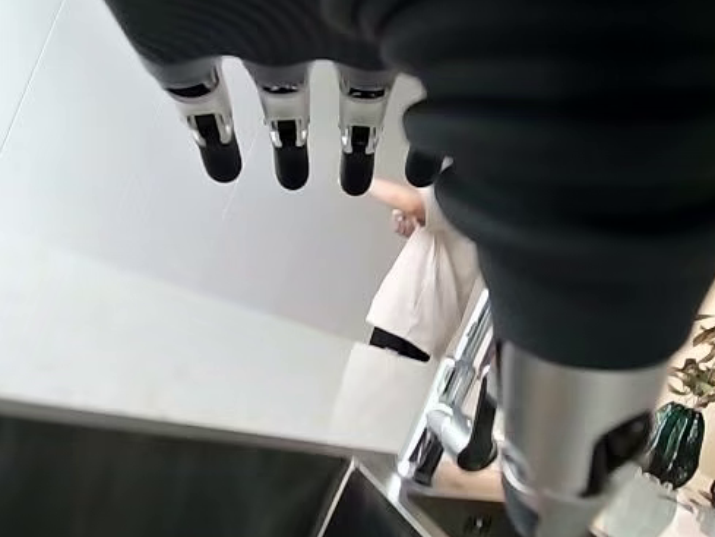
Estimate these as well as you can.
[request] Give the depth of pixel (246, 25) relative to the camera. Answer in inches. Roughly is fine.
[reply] It's about 3 in away.
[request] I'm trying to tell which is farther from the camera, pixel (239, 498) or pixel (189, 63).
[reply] I think pixel (239, 498).
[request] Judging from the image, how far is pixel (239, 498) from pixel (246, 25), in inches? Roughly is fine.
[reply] They're about 13 in apart.
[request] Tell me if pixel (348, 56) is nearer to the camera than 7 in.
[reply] yep
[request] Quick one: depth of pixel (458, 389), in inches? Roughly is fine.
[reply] That's 16 in.
